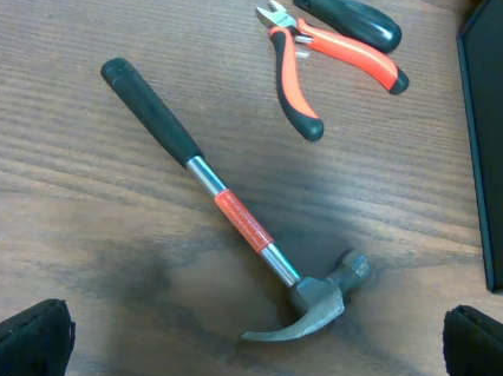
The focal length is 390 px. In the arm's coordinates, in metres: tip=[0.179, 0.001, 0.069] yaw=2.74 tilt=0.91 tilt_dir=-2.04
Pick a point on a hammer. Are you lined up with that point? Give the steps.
Hammer: at (317, 296)
Where the gripper would land, going straight down: (241, 346)
Offset right in the image ≈ 0.031 m
Offset up in the image ≈ 0.020 m
Image right, in the arm's axes = (cos(yaw), sin(yaw)) = (cos(2.74), sin(2.74)) = (-0.920, 0.391)
Image up, in the arm's axes = (-sin(yaw), cos(yaw)) = (-0.391, -0.920)
Move = offset right * image right + offset up * image up = 0.031 * (-0.920, 0.391) + 0.020 * (-0.391, -0.920) = (-0.036, -0.006) m
New position = tip + move = (0.179, 0.001) + (-0.036, -0.006) = (0.143, -0.005) m
Length of the move = sqrt((-0.036)^2 + (-0.006)^2) = 0.036 m
Lined up (within 0.02 m)? 0.036 >= 0.02, so no
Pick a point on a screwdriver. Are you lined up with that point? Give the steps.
Screwdriver: at (360, 22)
Where the gripper would land, going straight down: (241, 346)
Offset right in the image ≈ 0.069 m
Offset up in the image ≈ 0.190 m
Image right, in the arm's axes = (cos(yaw), sin(yaw)) = (cos(2.74), sin(2.74)) = (-0.920, 0.391)
Image up, in the arm's axes = (-sin(yaw), cos(yaw)) = (-0.391, -0.920)
Move = offset right * image right + offset up * image up = 0.069 * (-0.920, 0.391) + 0.190 * (-0.391, -0.920) = (-0.138, -0.148) m
New position = tip + move = (0.179, 0.001) + (-0.138, -0.148) = (0.041, -0.147) m
Length of the move = sqrt((-0.138)^2 + (-0.148)^2) = 0.202 m
Lined up (within 0.02 m)? 0.202 >= 0.02, so no
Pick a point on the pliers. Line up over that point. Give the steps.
Pliers: at (293, 30)
Where the gripper would land, going straight down: (241, 346)
Offset right in the image ≈ 0.026 m
Offset up in the image ≈ 0.186 m
Image right, in the arm's axes = (cos(yaw), sin(yaw)) = (cos(2.74), sin(2.74)) = (-0.920, 0.391)
Image up, in the arm's axes = (-sin(yaw), cos(yaw)) = (-0.391, -0.920)
Move = offset right * image right + offset up * image up = 0.026 * (-0.920, 0.391) + 0.186 * (-0.391, -0.920) = (-0.097, -0.161) m
New position = tip + move = (0.179, 0.001) + (-0.097, -0.161) = (0.082, -0.160) m
Length of the move = sqrt((-0.097)^2 + (-0.161)^2) = 0.188 m
Lined up before the move (within 0.02 m)? 0.188 >= 0.02, so no
